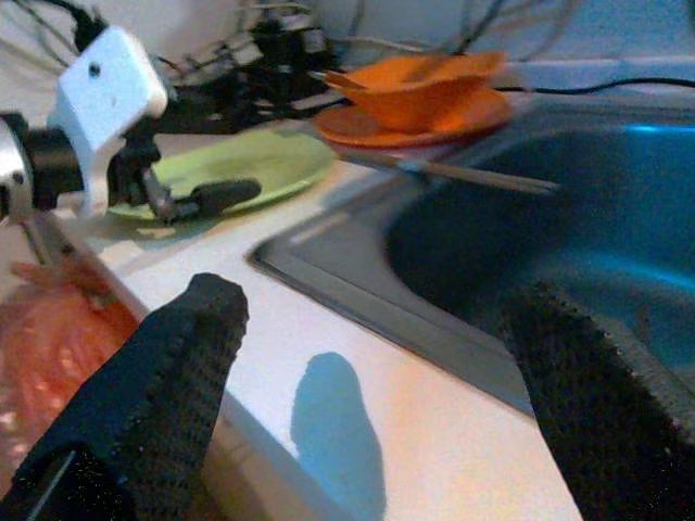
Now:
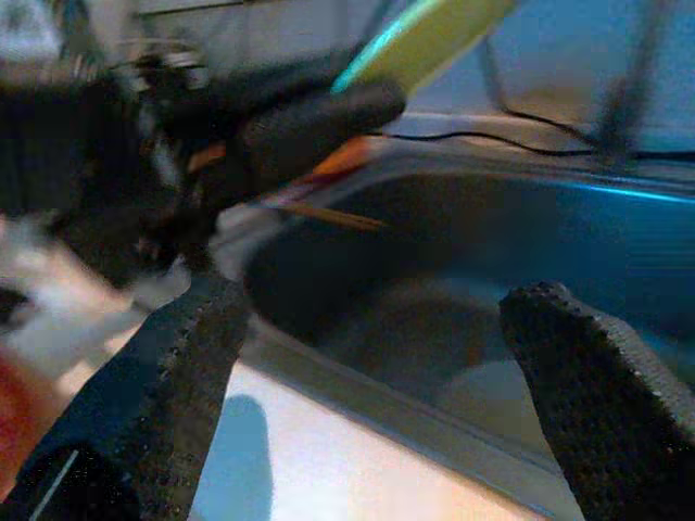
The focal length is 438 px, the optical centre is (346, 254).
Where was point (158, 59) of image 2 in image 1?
[271, 23]
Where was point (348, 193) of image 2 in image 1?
[492, 153]
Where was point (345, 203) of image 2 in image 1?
[493, 163]
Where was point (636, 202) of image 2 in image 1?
out of view
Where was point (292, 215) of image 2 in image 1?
[432, 177]
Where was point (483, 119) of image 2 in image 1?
[666, 61]
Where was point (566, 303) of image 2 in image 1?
on the gripper
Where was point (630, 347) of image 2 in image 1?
on the gripper
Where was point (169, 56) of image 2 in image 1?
[281, 20]
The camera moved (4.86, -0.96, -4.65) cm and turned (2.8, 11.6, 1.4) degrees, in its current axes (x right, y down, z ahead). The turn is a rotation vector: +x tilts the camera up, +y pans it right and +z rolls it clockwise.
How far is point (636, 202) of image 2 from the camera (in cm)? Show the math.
In image 1: out of view, so can't triangulate
Depth: about 42.3 cm
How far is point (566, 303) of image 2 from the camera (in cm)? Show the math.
In image 1: it moves with the camera, so can't triangulate
Depth: about 8.3 cm
